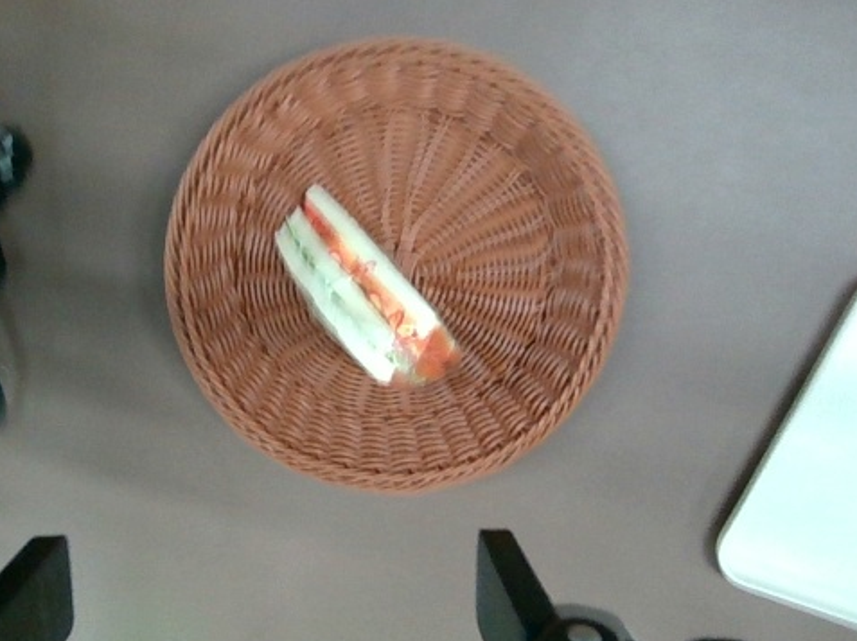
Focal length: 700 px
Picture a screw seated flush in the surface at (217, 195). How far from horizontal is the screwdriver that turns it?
28 deg.
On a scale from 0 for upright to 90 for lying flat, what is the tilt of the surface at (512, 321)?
82 deg.
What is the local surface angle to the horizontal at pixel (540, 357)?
57 deg.
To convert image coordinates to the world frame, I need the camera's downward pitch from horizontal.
74 deg.
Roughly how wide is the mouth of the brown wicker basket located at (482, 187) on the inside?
27.6 cm.
